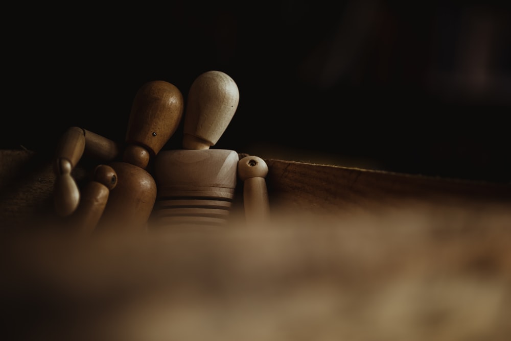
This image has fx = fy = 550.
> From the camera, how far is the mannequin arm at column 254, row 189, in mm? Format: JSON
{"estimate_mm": 296}
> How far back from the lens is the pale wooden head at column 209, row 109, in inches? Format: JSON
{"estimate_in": 12.1}
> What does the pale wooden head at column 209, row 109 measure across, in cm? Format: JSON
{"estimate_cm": 2.7}
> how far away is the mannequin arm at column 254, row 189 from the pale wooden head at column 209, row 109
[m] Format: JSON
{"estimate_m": 0.051}
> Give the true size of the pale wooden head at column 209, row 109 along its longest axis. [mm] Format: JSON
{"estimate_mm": 45}
